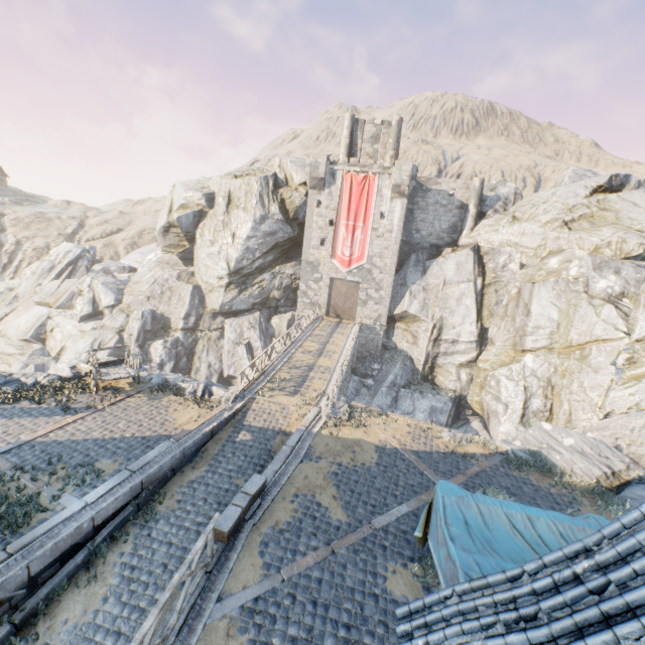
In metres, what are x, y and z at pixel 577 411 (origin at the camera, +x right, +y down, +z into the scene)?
(15.01, 5.24, 18.95)

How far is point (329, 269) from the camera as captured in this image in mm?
31359

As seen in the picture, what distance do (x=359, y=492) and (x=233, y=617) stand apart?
480 centimetres

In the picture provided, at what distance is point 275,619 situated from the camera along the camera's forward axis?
661cm

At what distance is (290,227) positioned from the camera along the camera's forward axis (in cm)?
3256

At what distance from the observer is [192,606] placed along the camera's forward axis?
6543 mm

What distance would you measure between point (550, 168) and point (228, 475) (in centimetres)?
7193

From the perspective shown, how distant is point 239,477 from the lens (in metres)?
11.2

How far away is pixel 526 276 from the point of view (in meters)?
26.0

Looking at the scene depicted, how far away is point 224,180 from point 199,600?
121 feet

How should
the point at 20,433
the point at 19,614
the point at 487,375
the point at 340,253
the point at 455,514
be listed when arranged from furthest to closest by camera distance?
the point at 340,253
the point at 487,375
the point at 20,433
the point at 19,614
the point at 455,514

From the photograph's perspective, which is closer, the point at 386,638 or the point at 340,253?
the point at 386,638

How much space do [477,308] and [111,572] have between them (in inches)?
1096

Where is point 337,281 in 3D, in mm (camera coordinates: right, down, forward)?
(1436, -4010, 31688)

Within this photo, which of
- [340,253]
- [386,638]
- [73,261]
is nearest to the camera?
[386,638]

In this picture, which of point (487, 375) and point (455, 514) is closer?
point (455, 514)

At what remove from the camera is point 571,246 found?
24.5 metres

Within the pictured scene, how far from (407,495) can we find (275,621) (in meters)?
5.34

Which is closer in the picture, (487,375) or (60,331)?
(487,375)

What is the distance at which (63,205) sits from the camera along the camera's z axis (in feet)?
228

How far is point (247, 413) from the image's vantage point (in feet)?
46.5

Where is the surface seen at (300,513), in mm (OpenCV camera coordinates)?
(-620, 5464, 9227)

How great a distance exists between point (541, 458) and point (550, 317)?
13151 millimetres
